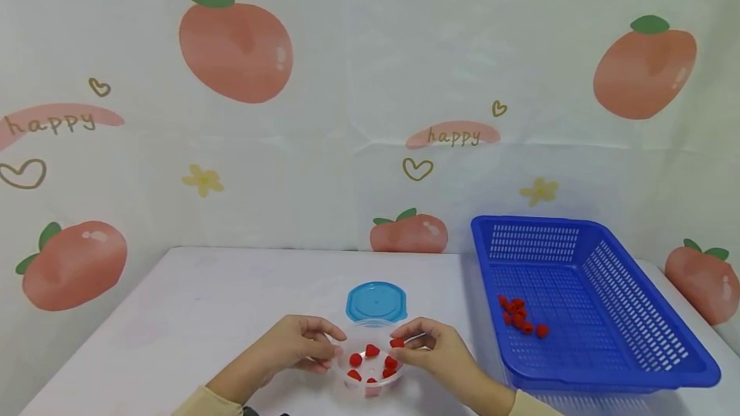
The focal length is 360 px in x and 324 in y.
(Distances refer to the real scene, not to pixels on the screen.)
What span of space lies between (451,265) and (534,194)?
0.223 meters

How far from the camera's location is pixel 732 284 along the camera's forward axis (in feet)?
1.748

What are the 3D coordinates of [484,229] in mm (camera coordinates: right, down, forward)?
(218, 46, 667)

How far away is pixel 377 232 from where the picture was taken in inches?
28.55

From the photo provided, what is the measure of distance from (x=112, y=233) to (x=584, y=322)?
0.838 meters

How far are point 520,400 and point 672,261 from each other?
534mm

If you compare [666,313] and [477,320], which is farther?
[477,320]

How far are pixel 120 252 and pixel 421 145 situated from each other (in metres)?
0.588

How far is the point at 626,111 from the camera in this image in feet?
1.721

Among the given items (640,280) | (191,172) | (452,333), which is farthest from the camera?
(191,172)

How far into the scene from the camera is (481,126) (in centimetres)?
57.3

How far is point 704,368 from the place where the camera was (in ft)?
1.339

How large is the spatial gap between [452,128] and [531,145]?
0.487 ft

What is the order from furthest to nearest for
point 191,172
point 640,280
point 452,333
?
point 191,172
point 640,280
point 452,333

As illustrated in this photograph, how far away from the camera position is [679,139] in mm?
531

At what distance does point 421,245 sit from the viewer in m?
0.731

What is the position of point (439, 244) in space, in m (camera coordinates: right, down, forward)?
(0.143, 0.082, 0.727)

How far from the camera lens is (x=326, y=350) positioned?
1.568ft

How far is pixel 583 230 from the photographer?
667 mm

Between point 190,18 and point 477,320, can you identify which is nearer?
point 190,18

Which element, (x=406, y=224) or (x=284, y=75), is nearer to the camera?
(x=284, y=75)

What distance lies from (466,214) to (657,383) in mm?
384

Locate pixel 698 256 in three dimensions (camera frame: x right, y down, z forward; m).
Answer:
(0.599, 0.100, 0.596)
